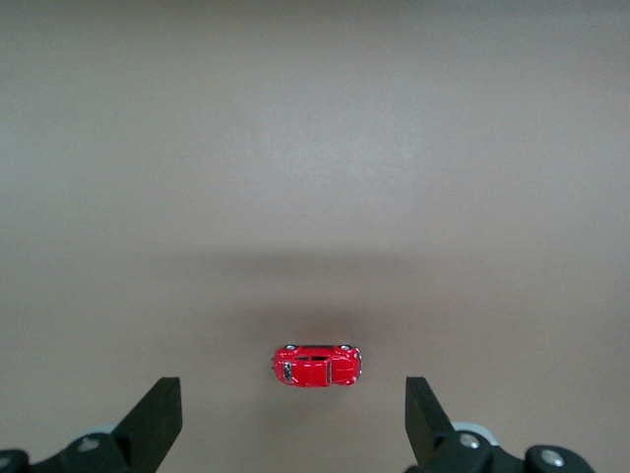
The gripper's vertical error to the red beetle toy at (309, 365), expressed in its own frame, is 104 millimeters down.
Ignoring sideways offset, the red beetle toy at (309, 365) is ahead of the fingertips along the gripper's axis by 265 millimeters.
